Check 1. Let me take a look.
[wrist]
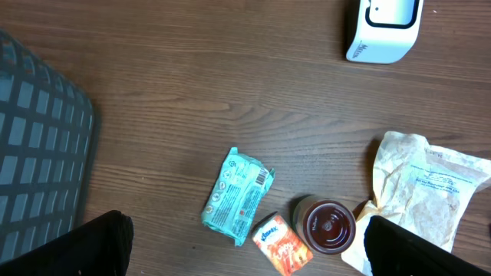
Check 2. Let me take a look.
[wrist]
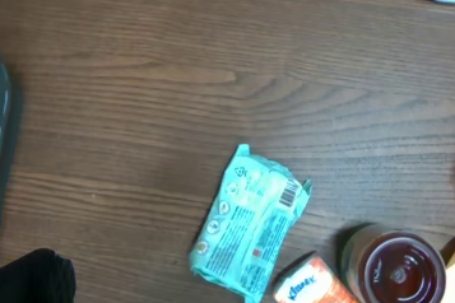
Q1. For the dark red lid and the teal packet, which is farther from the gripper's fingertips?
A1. The teal packet

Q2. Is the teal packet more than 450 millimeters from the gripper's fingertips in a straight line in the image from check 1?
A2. No

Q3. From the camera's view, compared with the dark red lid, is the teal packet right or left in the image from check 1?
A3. Left

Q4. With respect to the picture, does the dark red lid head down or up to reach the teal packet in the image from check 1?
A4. Up

